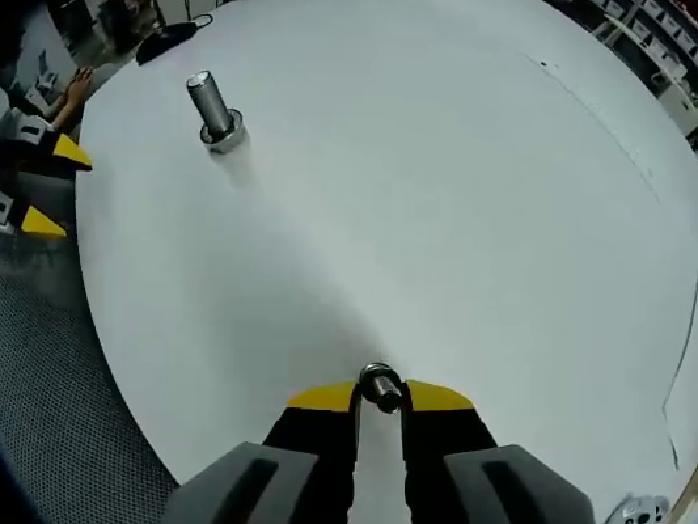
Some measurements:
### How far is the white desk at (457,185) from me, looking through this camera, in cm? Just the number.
17.7

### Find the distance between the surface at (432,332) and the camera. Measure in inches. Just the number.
5.9

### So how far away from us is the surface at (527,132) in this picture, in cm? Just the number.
19.5

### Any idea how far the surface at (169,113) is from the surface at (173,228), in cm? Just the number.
14.9

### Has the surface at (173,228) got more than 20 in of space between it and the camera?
No

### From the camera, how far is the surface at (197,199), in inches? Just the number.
7.1

